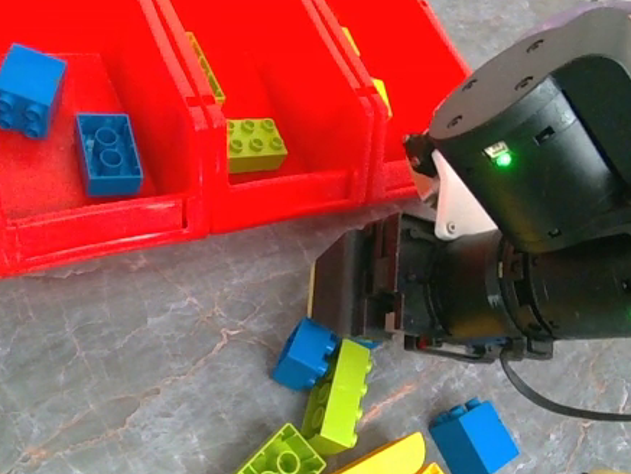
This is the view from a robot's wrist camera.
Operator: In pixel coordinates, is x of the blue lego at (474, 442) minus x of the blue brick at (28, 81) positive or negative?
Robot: positive
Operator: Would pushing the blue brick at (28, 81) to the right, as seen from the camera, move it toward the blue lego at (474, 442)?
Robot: yes
